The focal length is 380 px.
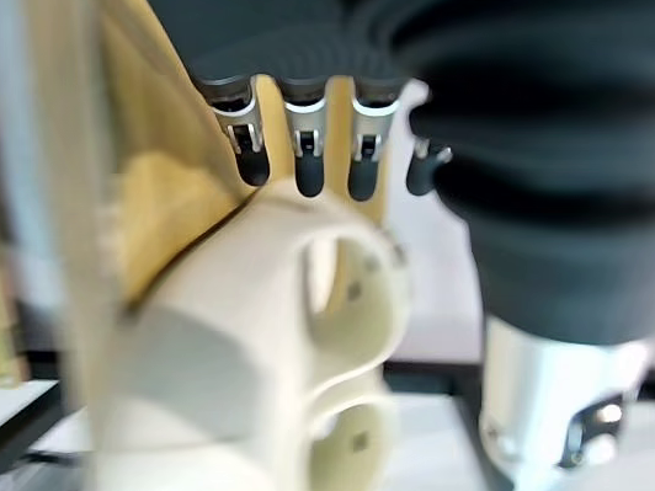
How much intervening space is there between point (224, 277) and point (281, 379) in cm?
4.2

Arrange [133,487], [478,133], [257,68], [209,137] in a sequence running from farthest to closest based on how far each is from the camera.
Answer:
1. [209,137]
2. [133,487]
3. [257,68]
4. [478,133]

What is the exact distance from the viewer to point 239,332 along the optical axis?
136 millimetres

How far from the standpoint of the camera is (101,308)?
136mm

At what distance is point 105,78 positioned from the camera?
136 millimetres

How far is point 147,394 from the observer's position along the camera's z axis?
12.8cm

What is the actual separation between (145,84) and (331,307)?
11.9 cm

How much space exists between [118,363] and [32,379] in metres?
0.287

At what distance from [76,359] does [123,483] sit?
0.044m

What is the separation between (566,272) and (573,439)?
0.216ft

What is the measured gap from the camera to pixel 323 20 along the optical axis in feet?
0.209

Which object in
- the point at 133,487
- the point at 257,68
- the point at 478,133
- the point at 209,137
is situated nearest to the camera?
the point at 478,133

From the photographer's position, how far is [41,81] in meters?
0.133

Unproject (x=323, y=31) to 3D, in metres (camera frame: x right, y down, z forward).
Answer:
(-0.001, -0.036, 0.066)

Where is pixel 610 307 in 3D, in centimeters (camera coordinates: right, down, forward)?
(5.1, 1.1, 6.4)

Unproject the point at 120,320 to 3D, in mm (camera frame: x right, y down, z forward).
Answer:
(-69, 25, 134)

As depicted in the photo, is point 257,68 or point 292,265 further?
point 292,265

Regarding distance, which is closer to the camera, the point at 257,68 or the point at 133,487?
the point at 257,68

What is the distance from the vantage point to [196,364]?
0.132 metres

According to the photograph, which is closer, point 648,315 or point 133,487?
point 648,315

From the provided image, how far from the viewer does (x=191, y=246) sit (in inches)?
6.21

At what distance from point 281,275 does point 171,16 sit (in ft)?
0.318

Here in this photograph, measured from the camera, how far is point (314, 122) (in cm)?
13.6
